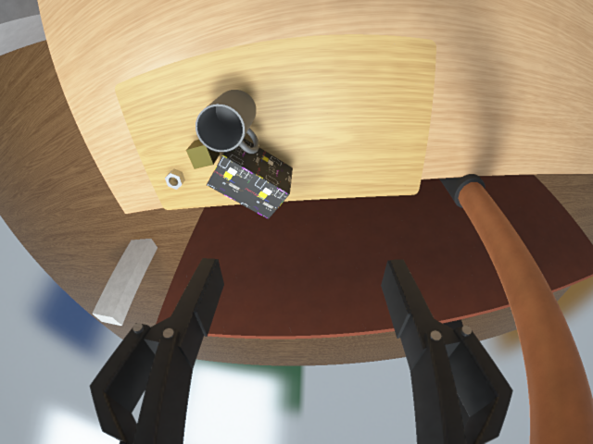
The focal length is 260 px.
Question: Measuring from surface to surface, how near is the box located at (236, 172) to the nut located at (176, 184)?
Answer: 0.101 metres

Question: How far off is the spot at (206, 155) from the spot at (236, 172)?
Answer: 0.089 metres

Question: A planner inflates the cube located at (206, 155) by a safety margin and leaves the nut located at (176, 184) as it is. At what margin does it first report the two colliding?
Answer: 0.063 metres

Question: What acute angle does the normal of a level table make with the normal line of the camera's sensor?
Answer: 42°

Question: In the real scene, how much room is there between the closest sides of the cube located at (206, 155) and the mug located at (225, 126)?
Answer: 0.033 metres

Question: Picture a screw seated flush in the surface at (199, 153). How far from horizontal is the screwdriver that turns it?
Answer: 90°

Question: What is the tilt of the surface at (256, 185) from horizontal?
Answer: 0°

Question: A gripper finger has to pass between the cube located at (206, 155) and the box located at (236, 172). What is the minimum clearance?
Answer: 0.007 metres

